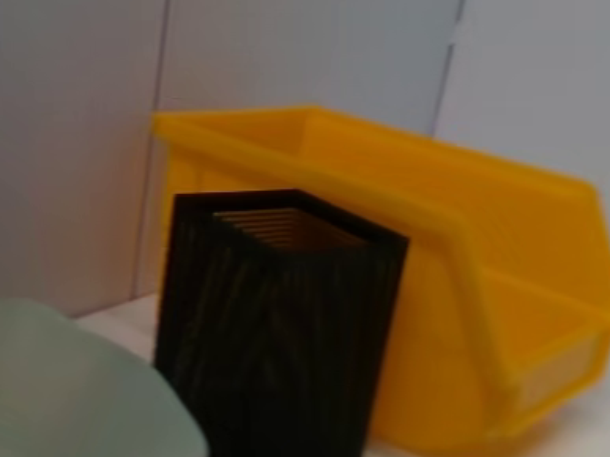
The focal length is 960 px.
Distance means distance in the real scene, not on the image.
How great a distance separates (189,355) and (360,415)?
3.09 inches

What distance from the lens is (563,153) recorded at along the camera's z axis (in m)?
0.84

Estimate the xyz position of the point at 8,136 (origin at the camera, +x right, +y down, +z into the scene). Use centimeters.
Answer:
(-14.0, -4.4, 44.7)

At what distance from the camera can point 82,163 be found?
49.5 centimetres

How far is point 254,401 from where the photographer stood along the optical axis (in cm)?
37.0

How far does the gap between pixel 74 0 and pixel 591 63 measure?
50.0cm

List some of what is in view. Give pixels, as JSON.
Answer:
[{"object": "black mesh pen holder", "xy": [278, 344]}]

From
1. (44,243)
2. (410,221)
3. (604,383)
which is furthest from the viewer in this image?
(604,383)

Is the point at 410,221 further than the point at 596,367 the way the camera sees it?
No

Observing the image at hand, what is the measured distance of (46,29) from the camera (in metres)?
0.45

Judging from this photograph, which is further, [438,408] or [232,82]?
[232,82]

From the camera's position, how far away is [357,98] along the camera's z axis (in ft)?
2.42

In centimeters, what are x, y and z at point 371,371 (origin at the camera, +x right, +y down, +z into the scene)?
(2.8, 6.1, 40.8)

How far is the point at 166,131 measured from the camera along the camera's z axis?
0.49m

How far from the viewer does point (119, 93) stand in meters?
0.50

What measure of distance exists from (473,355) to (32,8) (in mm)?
250

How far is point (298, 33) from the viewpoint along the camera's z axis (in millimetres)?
637

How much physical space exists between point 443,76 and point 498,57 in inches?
1.89
